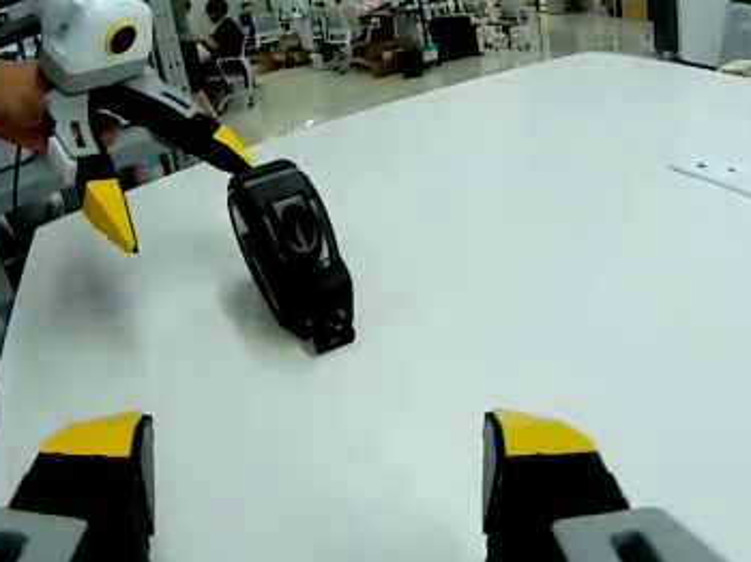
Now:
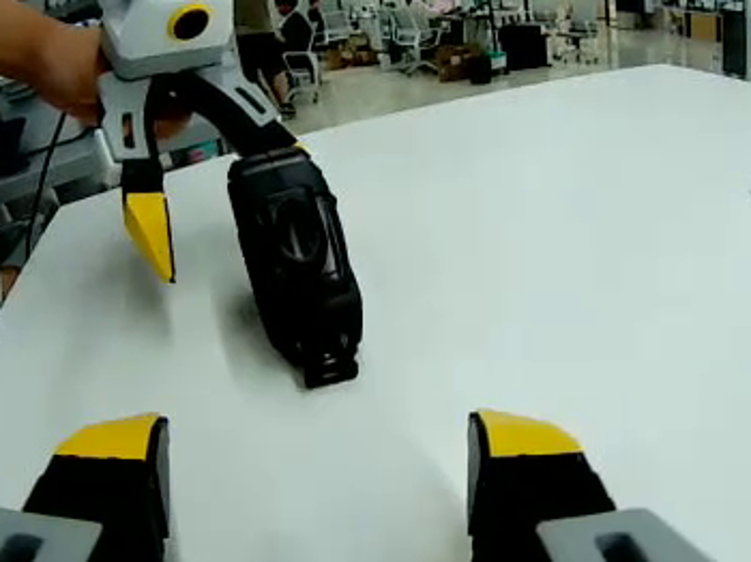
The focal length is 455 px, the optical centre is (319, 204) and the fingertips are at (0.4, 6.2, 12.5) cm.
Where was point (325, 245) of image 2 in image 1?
[320, 238]
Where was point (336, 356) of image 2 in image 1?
[340, 324]
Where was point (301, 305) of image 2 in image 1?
[301, 288]
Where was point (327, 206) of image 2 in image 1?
[318, 207]
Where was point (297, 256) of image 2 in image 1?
[301, 248]
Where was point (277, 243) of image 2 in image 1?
[286, 240]
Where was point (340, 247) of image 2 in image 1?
[331, 238]
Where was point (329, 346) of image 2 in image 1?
[330, 318]
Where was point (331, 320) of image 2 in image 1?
[328, 298]
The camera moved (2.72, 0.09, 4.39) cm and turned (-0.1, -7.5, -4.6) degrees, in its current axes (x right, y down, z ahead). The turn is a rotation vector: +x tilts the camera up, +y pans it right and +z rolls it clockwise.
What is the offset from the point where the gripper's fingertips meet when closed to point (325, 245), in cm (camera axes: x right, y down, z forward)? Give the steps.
Same point in image 1: (320, 238)
Lens distortion: small
Corrected for the turn = (320, 238) rotated by (0.1, 7.5, 4.6) degrees = (377, 240)
Shift in x = 377 - 325 = 52 px
Pixels from centre = 377 - 319 = 58 px
Depth = (focal length * move right - pixels from centre * move ahead) / shift = (455 * 2.72 - 58 * 4.39) / 52 = (1237.6 - 254.62) / 52 = 982.98 / 52 = 18.9 cm
Right of the camera = (x - centre x) * depth / focal length = (325 - 319) * 18.9 / 455 = 0.2 cm
Down from the camera = (y - centre y) * depth / focal length = (245 - 204) * 18.9 / 455 = 1.7 cm
From the fingertips = (right, down, depth) - fingertips = (0.2, 1.7, 18.9) - (0.4, 6.2, 12.5) = (-0.2, -4.5, 6.4) cm
Between the fingers? no
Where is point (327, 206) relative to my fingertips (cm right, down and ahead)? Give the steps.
Same point in image 1: (318, 207)
Lens distortion: small
Corrected for the turn = (318, 207) rotated by (0.1, 7.5, 4.6) degrees = (378, 209)
Shift in x = 378 - 327 = 51 px
Pixels from centre = 378 - 319 = 59 px
Depth = (focal length * move right - pixels from centre * move ahead) / shift = (455 * 2.72 - 59 * 4.39) / 51 = (1237.6 - 259.01) / 51 = 978.59 / 51 = 19.2 cm
Right of the camera = (x - centre x) * depth / focal length = (327 - 319) * 19.2 / 455 = 0.3 cm
Down from the camera = (y - centre y) * depth / focal length = (206 - 204) * 19.2 / 455 = 0.1 cm
From the fingertips = (right, down, depth) - fingertips = (0.3, 0.1, 19.2) - (0.4, 6.2, 12.5) = (-0.1, -6.1, 6.7) cm
Between the fingers? no
